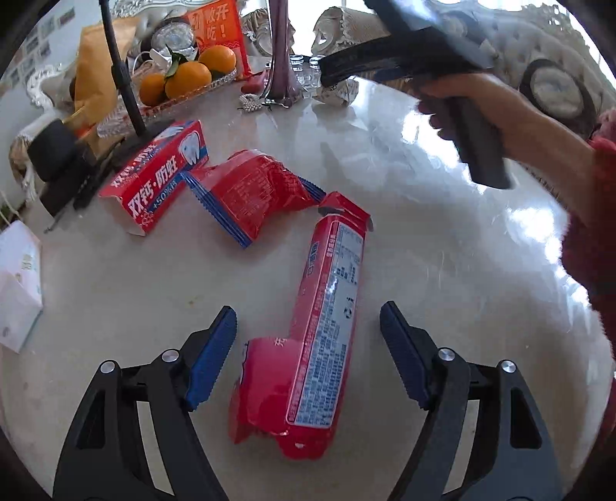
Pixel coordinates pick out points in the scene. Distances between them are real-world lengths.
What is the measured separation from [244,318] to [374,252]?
8.5 cm

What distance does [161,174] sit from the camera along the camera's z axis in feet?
0.492

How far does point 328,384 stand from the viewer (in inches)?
3.26

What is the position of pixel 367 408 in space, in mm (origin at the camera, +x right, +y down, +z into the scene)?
(28, 74, 90)

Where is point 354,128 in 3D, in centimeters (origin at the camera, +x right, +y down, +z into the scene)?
(5.2, -13.6, 23.8)

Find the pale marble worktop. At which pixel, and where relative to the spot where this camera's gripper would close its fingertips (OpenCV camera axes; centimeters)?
[442, 250], offset (9.1, -3.4, 1.0)

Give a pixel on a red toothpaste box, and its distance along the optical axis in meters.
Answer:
(158, 181), 0.148 meters

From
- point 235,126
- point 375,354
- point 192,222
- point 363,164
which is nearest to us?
point 375,354

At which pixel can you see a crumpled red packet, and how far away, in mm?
(254,192), 142 mm

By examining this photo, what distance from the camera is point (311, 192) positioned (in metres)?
0.161

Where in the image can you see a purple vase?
(281,58)

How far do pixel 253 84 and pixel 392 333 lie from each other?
0.413m

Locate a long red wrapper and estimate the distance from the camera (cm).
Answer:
(323,335), 9.3 cm

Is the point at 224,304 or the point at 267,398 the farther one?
the point at 224,304

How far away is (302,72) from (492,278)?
1.225ft

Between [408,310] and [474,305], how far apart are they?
0.157ft

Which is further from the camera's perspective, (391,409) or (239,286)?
(239,286)

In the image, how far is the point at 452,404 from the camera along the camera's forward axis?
0.156 ft

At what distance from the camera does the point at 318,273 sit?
0.111m

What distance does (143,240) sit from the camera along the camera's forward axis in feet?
0.503

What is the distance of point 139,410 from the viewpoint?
0.084 meters

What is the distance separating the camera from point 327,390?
81mm
